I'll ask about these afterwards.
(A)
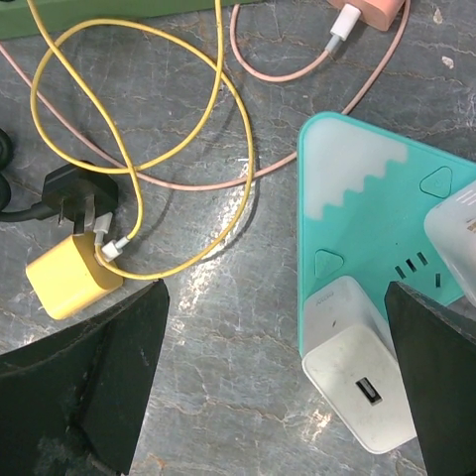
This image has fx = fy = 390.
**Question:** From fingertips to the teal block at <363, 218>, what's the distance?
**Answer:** 6.5 centimeters.

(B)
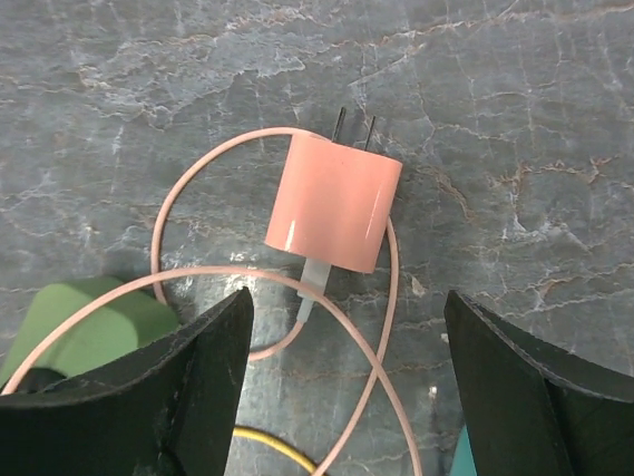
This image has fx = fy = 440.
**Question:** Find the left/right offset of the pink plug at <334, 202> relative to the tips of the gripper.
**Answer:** 0.5 centimeters to the left.

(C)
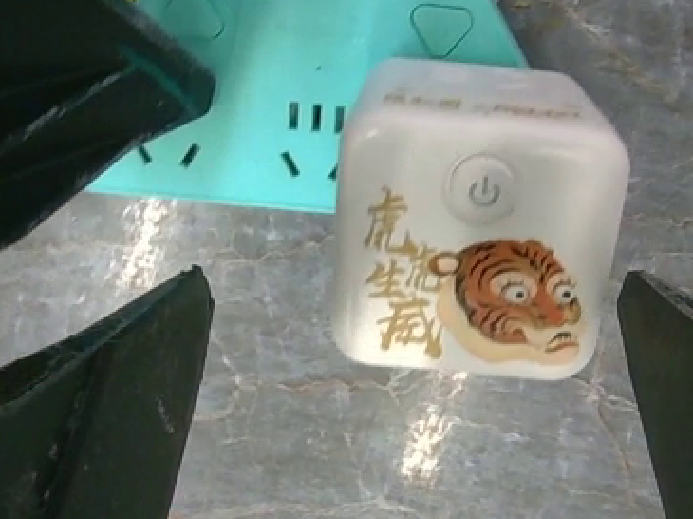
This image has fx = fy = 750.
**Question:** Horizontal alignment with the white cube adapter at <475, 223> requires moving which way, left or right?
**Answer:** Right.

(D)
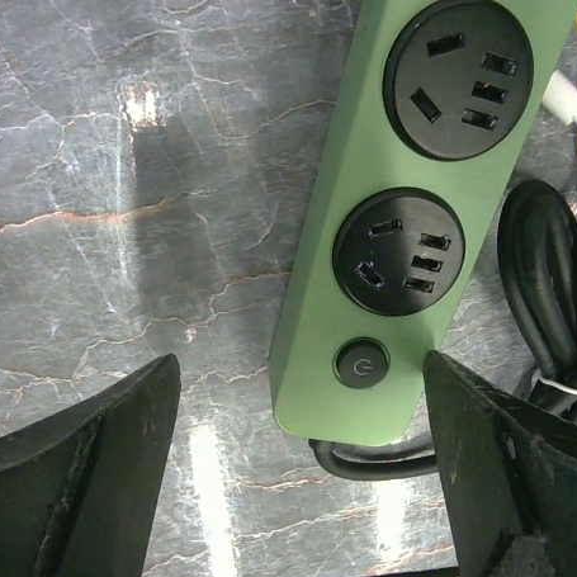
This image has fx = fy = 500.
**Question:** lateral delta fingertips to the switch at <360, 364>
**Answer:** 1.8 centimeters to the right.

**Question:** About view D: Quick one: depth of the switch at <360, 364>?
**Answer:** 14.8 centimeters.

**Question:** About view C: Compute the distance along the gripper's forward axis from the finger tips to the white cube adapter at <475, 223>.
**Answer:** 1.0 centimeters.

